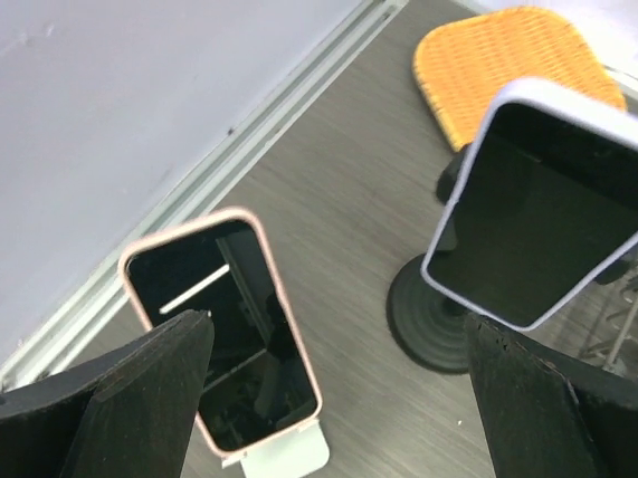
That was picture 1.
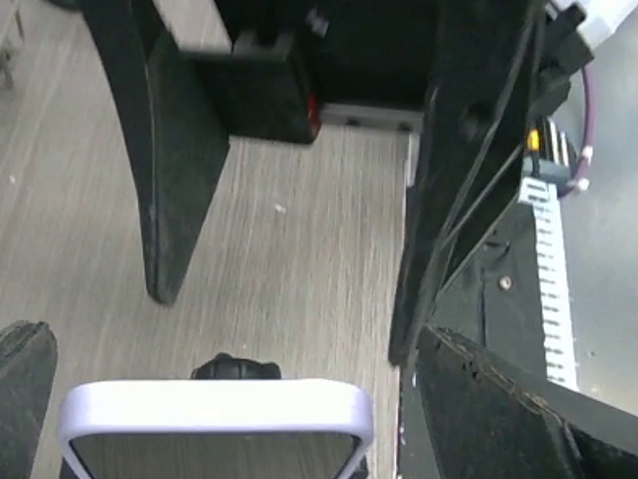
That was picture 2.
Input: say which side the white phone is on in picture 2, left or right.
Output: Left.
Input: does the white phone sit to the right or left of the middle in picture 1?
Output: Right.
